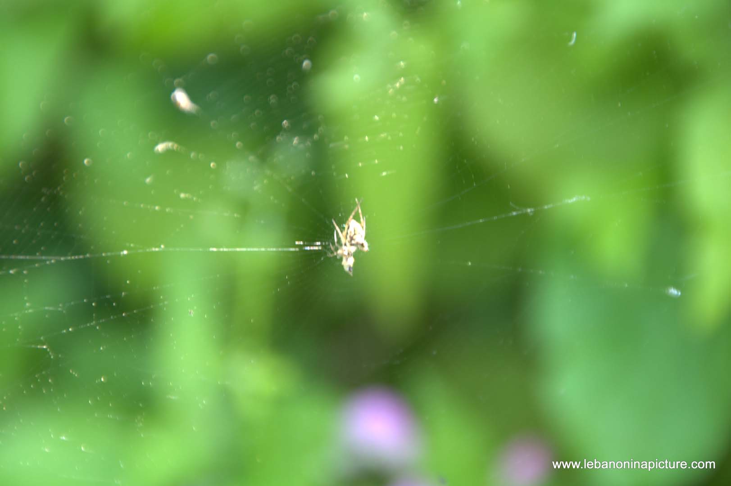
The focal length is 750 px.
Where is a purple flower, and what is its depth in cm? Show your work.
Position in the image: (379, 429)
Opposite edges: (354, 394), (405, 467)
Size in the image = sqrt((405 - 354)^2 + (467 - 394)^2) = 89 px
Physical size: about 2.2 cm
Depth = focal length * physical size / size in the image = 750 * 2.2 / 89 = 18.5 cm
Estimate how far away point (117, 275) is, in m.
0.18
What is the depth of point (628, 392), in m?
0.17
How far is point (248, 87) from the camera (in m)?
0.18
